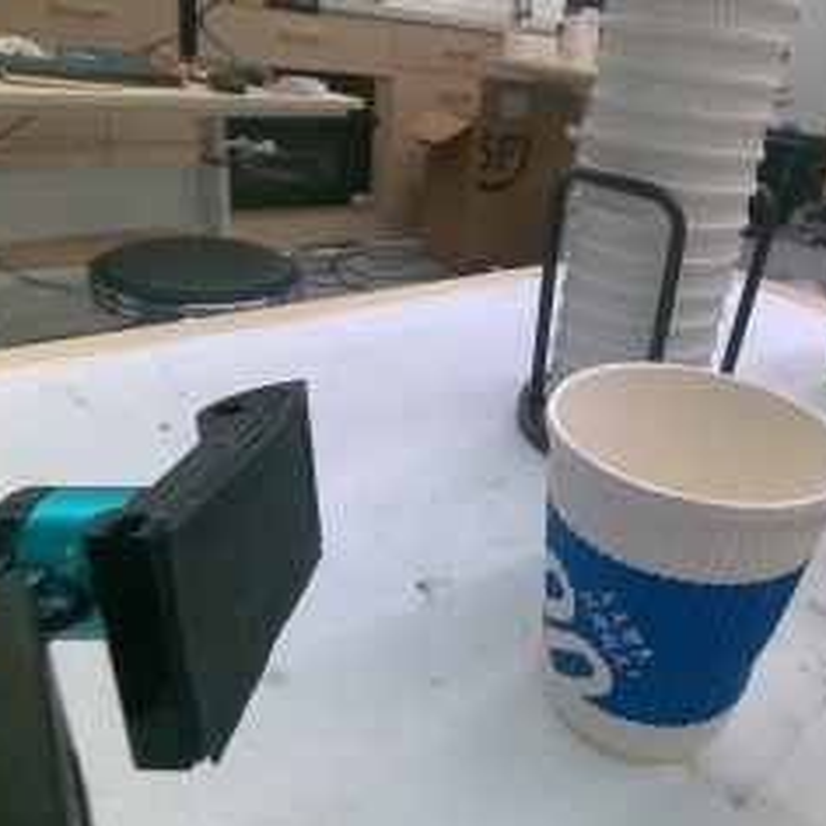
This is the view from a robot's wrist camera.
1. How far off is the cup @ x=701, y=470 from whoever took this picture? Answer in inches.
Roughly 8.9 in.
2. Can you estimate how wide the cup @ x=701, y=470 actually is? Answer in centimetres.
Roughly 6.3 cm.
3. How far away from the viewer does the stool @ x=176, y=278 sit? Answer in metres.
Roughly 1.143 m.
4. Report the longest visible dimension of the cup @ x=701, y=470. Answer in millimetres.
Roughly 108 mm.
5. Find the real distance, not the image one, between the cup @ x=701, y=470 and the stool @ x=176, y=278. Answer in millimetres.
Roughly 1111 mm.
